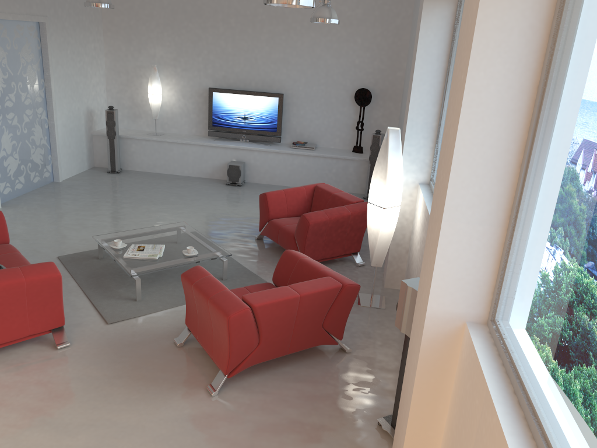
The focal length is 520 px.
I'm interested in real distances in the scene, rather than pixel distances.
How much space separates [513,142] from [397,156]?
2.48 metres

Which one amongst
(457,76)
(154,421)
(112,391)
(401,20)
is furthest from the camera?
(401,20)

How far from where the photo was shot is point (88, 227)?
6.72 metres

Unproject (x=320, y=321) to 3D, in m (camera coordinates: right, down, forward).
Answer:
(0.18, 0.76, 4.04)

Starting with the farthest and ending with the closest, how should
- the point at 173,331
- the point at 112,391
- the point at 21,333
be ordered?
the point at 173,331, the point at 21,333, the point at 112,391

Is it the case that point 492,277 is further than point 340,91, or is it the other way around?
point 340,91

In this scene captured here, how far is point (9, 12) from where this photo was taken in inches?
274

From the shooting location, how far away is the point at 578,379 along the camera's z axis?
1.61 meters

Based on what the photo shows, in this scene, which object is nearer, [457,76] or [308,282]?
[457,76]

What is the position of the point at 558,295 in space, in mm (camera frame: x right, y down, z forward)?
(920, 252, 1827)

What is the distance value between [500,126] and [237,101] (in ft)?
24.5

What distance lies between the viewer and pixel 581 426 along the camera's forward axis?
5.11ft

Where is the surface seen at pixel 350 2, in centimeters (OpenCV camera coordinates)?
(87, -374, 872)

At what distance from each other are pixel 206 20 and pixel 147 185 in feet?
10.2

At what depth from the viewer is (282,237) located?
606 centimetres

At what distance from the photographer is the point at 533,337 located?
2019 millimetres

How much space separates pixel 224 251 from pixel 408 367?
116 inches

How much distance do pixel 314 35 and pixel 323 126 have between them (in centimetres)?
158

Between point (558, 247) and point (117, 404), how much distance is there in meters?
3.04

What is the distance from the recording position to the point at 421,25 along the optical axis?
4757 mm

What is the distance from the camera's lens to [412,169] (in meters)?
5.20

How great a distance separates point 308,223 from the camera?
18.4 feet

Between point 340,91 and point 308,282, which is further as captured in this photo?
point 340,91
